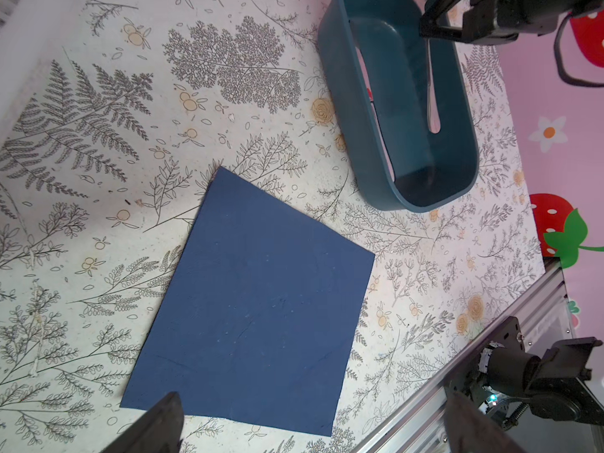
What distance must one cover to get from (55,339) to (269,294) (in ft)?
0.54

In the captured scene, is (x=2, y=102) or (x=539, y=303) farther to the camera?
(x=539, y=303)

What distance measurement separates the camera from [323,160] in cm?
32.4

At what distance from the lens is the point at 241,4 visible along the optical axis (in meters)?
0.30

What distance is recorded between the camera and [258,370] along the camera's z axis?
0.869ft

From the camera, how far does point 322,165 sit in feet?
1.06

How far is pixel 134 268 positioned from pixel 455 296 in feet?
1.35

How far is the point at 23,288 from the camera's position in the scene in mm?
204

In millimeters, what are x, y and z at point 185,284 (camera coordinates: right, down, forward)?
(-100, 48, 245)

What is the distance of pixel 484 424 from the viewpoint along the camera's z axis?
69mm

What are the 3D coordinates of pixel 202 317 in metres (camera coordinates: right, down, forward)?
(-0.088, 0.077, 0.249)

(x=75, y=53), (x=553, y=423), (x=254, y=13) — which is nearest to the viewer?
(x=75, y=53)

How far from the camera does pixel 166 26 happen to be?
10.47 inches

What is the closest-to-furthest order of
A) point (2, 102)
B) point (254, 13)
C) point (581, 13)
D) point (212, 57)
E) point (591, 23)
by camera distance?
point (2, 102) → point (581, 13) → point (212, 57) → point (254, 13) → point (591, 23)

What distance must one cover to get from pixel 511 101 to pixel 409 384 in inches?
21.78

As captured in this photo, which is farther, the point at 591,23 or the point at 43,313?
the point at 591,23

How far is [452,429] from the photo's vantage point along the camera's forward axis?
80 mm

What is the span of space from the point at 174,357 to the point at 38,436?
0.310ft

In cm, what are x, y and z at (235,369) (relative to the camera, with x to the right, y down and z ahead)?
(-6.1, 12.6, 25.6)

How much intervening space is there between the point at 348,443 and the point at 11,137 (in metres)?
0.40

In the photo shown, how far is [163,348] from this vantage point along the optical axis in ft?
0.76

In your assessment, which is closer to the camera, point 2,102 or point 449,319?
point 2,102

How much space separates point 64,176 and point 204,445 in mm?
236
